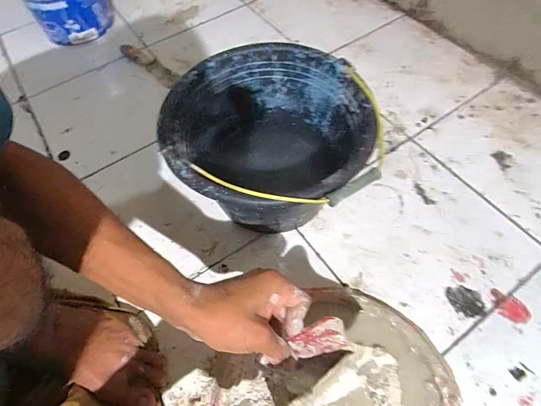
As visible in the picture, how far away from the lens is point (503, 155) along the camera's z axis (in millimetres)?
631

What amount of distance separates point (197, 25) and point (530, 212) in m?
0.850

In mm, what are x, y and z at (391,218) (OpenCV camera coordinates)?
(207, 27, 578)

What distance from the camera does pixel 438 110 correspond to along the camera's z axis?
693 mm

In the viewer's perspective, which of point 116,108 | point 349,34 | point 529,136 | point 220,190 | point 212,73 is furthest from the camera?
point 349,34

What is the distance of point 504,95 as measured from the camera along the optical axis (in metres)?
0.711

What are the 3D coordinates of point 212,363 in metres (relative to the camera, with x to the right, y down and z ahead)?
(-0.081, 0.224, 0.472)

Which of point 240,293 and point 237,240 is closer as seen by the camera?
point 240,293

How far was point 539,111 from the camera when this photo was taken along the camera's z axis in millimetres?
685

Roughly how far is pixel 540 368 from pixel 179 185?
622 millimetres

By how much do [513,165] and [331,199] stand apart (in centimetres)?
45.0

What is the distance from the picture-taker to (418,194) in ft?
1.969

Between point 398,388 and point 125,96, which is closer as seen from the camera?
point 398,388

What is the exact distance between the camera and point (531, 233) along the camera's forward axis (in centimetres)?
55.8

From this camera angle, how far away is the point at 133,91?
789mm

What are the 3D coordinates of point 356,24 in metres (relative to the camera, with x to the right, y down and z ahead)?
(0.218, -0.454, 0.864)

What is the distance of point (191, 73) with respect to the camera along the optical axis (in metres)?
0.510

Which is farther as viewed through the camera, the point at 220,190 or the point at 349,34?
the point at 349,34

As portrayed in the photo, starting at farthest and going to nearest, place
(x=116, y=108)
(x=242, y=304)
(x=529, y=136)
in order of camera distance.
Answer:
1. (x=116, y=108)
2. (x=529, y=136)
3. (x=242, y=304)

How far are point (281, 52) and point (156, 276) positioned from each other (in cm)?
40.6

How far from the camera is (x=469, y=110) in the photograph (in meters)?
0.693

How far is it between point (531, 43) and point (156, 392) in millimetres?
922

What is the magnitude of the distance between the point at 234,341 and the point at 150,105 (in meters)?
0.618
